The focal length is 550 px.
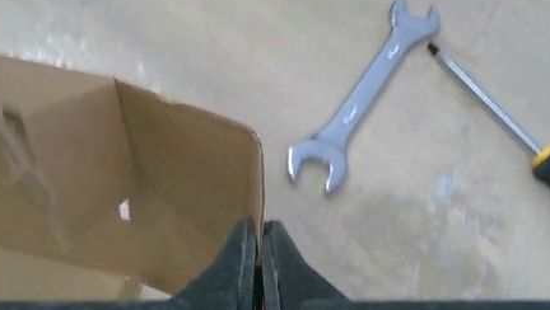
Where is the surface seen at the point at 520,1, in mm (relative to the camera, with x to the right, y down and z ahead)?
(184, -116, 410)

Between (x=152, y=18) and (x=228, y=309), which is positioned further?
(x=152, y=18)

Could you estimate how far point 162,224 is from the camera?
204 millimetres

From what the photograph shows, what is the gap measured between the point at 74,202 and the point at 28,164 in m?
0.021

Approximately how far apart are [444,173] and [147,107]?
20.1cm

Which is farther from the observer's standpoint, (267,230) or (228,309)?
(267,230)

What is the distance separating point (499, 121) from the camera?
1.136ft

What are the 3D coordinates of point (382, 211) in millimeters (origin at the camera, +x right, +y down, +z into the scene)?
(58, 30, 301)

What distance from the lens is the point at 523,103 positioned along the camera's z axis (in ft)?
1.172

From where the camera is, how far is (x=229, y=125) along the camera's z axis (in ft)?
0.526

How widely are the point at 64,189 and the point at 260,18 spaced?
8.57 inches

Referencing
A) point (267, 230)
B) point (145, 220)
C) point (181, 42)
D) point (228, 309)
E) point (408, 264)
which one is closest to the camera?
point (228, 309)

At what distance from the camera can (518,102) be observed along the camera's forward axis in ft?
1.174

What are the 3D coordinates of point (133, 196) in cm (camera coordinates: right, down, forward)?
(-5.1, 1.5, 19.9)

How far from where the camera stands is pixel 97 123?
0.585 ft

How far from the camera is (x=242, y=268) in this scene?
0.343 feet

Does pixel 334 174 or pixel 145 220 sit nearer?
pixel 145 220

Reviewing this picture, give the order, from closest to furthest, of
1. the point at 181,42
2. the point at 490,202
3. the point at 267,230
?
1. the point at 267,230
2. the point at 490,202
3. the point at 181,42

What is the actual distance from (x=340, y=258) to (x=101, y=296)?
0.117 metres

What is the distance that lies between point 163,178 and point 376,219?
0.145 m

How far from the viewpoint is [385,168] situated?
0.315 m

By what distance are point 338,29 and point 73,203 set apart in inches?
9.31

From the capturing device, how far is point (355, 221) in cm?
29.5
